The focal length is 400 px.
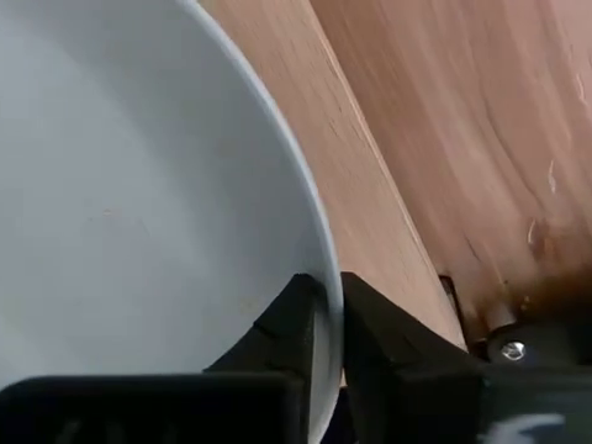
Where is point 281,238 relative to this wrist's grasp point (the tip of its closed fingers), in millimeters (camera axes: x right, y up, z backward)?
(-12, 14, -3)

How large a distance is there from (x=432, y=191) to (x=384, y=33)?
0.223 ft

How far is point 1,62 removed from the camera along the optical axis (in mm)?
134

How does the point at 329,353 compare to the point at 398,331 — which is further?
the point at 329,353

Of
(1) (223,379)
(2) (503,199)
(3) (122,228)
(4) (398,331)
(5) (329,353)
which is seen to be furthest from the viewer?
(2) (503,199)

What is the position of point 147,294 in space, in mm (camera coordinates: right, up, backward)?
(-57, -28, -154)

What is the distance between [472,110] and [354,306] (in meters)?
0.11

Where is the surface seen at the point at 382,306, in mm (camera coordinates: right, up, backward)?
(18, -17, -83)

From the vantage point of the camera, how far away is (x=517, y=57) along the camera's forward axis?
14.8cm

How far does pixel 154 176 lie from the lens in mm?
141

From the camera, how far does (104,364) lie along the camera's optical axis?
16.0cm

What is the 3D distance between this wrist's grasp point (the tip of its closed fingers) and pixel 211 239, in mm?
48

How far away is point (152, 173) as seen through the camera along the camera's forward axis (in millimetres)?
141

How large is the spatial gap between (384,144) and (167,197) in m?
0.09

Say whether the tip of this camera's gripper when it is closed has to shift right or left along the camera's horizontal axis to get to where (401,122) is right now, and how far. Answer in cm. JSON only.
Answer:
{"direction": "right", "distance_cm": 3.5}

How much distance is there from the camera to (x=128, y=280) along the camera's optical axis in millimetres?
156

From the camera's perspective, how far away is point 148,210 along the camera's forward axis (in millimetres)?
147

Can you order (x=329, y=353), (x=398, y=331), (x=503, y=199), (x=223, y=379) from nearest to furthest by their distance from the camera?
(x=223, y=379), (x=398, y=331), (x=329, y=353), (x=503, y=199)

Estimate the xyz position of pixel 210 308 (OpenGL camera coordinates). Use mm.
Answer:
(-31, -31, -142)

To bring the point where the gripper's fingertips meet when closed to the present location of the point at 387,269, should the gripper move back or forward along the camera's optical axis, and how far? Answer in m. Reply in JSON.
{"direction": "forward", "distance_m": 0.049}

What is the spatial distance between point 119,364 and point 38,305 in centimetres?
4.5

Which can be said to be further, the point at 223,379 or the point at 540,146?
the point at 540,146

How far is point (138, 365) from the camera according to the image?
0.510ft

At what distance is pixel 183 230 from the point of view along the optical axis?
0.469 ft

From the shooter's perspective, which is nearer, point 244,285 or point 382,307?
point 382,307
